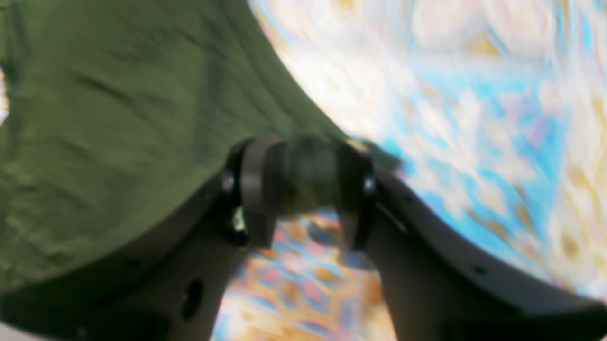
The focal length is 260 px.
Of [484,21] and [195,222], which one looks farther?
[484,21]

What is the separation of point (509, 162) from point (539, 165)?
13 millimetres

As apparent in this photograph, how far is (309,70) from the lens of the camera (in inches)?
6.57

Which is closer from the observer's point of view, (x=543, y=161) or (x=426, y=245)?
(x=426, y=245)

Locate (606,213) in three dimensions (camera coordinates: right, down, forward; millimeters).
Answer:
(149, 21, 125)

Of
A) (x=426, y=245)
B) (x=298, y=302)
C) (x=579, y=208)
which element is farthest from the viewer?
(x=298, y=302)

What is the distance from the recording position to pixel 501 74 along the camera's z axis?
0.135 metres

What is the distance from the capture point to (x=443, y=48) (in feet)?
0.471

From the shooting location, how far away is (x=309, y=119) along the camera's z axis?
155mm

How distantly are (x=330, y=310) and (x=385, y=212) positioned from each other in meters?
0.121

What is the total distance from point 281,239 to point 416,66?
0.452 feet

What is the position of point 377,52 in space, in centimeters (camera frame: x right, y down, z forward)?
(4.4, -7.1, 15.5)

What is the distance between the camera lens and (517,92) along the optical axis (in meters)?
0.134

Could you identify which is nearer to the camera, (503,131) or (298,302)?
(503,131)

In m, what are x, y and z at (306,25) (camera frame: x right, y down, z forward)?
(0.002, -0.095, 0.168)

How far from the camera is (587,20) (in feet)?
0.400

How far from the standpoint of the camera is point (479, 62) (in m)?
0.138

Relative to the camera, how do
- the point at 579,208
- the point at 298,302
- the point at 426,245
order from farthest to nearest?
1. the point at 298,302
2. the point at 579,208
3. the point at 426,245

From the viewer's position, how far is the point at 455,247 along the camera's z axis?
6.0 cm

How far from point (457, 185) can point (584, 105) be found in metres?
0.068

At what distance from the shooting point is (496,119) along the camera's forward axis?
0.138 m

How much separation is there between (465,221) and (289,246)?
0.357ft

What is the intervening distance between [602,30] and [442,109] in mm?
77
